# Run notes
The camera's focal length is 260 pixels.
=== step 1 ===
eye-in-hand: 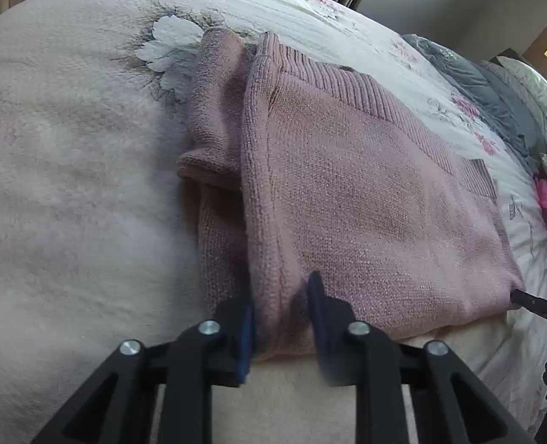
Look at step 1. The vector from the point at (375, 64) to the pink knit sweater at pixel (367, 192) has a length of 0.404 m.
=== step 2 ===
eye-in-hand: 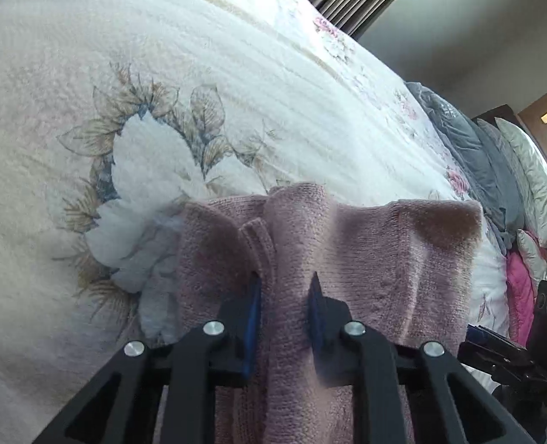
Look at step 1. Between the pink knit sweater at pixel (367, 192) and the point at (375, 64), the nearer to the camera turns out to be the pink knit sweater at pixel (367, 192).
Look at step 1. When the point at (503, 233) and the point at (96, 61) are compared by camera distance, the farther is the point at (503, 233).
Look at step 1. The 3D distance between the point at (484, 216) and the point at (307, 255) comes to 0.324 m.
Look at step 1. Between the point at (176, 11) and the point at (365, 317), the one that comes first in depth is the point at (365, 317).
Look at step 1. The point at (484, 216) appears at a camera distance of 0.284 m.
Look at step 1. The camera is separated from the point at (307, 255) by 0.128 m.
